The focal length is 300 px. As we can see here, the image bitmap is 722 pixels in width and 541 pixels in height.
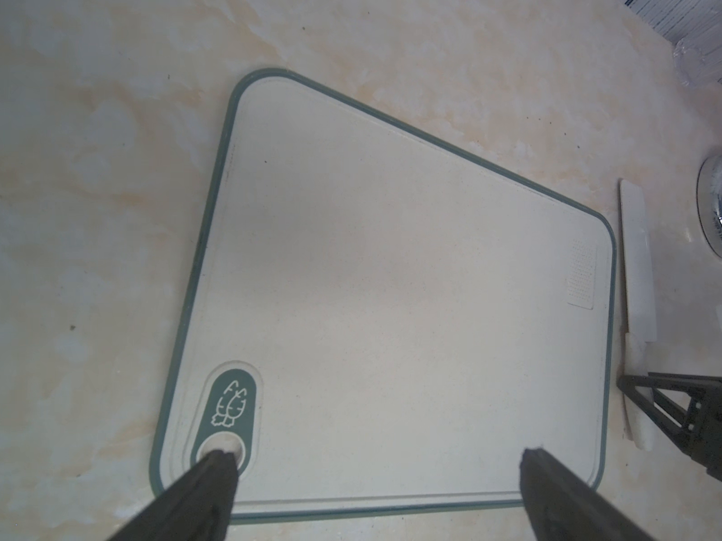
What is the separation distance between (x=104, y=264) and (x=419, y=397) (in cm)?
22.6

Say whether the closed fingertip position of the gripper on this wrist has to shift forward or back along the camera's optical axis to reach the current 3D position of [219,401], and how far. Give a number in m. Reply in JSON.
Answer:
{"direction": "forward", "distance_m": 0.093}

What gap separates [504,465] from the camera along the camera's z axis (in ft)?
0.87

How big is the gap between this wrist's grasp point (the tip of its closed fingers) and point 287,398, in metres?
0.12

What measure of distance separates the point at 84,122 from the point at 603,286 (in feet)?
1.54

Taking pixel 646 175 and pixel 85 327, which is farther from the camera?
pixel 646 175

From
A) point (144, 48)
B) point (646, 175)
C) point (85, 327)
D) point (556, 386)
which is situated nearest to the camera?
point (85, 327)

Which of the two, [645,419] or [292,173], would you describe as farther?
[645,419]

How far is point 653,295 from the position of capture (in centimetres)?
37.7

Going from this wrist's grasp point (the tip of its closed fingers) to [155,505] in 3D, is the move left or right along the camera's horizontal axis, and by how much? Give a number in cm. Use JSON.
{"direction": "left", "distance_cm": 4.7}

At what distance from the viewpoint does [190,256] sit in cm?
19.0

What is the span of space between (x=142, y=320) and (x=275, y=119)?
0.491 feet

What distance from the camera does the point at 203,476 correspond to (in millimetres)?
77

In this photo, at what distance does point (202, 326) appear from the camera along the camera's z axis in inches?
7.37

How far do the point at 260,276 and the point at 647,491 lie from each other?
1.586ft

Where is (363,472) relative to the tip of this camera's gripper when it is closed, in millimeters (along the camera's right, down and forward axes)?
(1, 85, 122)

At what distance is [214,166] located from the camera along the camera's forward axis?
19.9cm

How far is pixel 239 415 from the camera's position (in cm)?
19.0

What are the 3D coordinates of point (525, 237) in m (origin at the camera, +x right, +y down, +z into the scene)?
(0.161, -0.030, 0.297)

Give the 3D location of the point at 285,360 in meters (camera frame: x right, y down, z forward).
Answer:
(-0.051, 0.057, 0.204)

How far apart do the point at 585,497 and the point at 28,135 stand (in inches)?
10.92

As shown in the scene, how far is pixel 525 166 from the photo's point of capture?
12.11 inches

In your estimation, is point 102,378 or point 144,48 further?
point 144,48

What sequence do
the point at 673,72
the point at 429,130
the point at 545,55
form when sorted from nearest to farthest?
the point at 429,130 < the point at 545,55 < the point at 673,72

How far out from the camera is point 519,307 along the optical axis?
0.29 meters

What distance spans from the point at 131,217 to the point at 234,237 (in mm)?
57

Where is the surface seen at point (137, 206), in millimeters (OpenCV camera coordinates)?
(-133, -36, 182)
